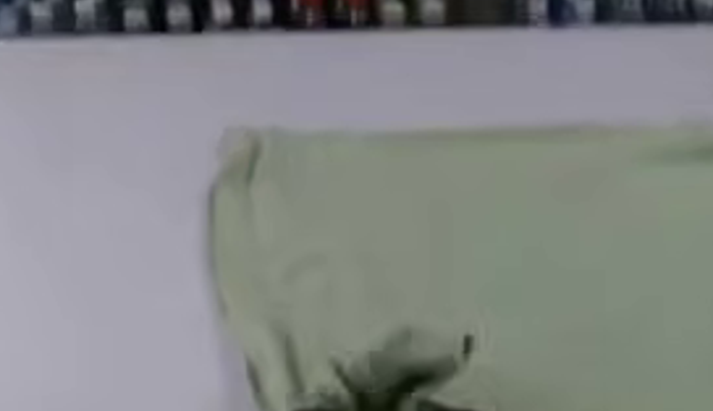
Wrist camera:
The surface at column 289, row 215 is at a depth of 422 millimeters.
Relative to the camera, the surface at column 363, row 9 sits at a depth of 1444 millimeters.
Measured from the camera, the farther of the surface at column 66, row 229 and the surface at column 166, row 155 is the surface at column 166, row 155.
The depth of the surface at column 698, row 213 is 438 millimeters.
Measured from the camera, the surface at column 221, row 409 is 315 millimeters away.
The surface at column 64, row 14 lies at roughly 1387 millimeters from the camera.
